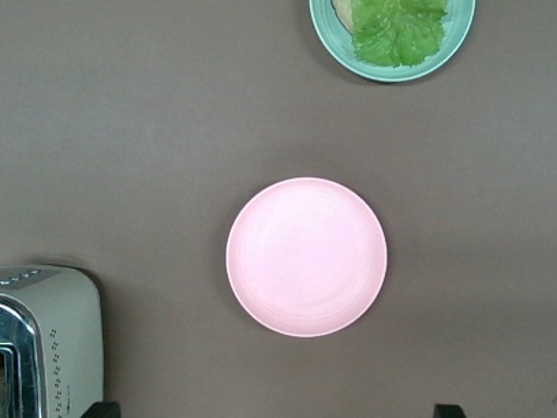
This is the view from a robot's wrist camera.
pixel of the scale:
Not in view.
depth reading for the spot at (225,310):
68.4 centimetres.
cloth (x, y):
No cloth visible.
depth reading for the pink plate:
67.2 centimetres.
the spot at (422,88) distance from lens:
65.8 centimetres.
